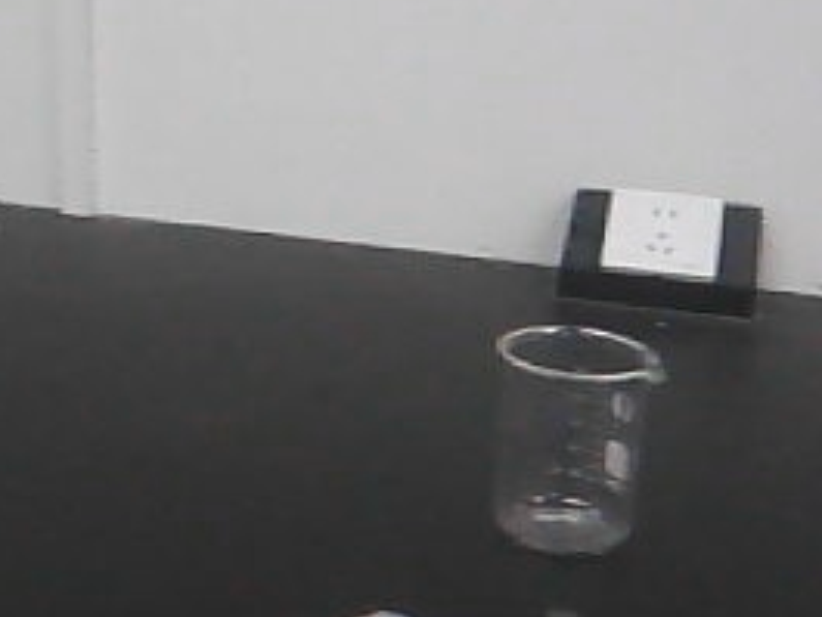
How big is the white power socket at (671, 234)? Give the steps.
True size ≈ 8.7 cm
Endpoints: (606, 228), (720, 240)
Apparent size = sqrt((720 - 606)^2 + (240 - 228)^2) = 115 px
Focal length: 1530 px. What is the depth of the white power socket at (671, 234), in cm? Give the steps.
Distance = focal length * true size / apparent size = 1530 * 8.7 / 115 = 115.7 cm
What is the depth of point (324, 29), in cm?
124.6
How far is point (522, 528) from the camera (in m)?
0.754
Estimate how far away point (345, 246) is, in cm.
127.6
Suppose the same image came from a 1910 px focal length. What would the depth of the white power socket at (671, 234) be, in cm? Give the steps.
Distance = focal length * true size / apparent size = 1910 * 8.7 / 115 = 144.5 cm
